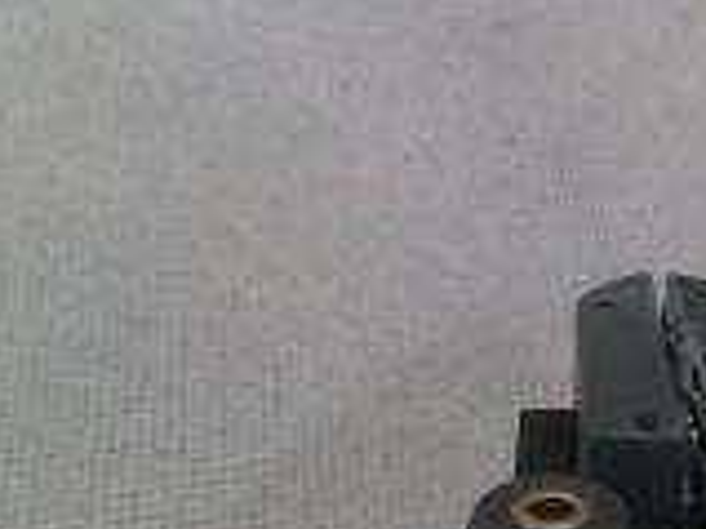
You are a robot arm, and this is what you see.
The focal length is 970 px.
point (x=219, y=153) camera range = 17 centimetres
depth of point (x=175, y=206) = 16 centimetres
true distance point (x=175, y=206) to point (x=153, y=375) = 3 centimetres
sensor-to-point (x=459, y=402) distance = 13 centimetres
